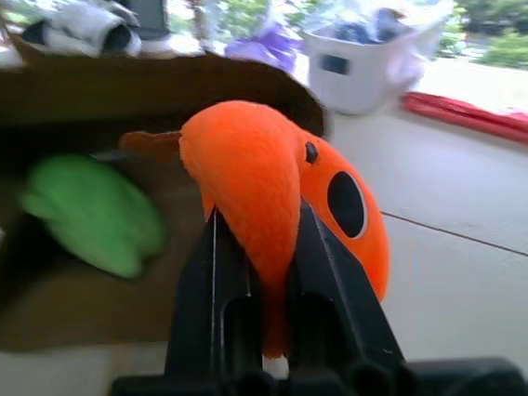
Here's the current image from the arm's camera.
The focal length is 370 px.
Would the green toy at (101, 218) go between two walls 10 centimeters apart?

Yes

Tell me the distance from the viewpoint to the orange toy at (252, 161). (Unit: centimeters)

Approx. 7 centimeters

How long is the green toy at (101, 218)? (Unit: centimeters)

Approx. 9 centimeters

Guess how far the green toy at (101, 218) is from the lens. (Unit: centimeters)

Approx. 22 centimeters

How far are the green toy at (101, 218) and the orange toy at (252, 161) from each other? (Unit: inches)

Approx. 7 inches

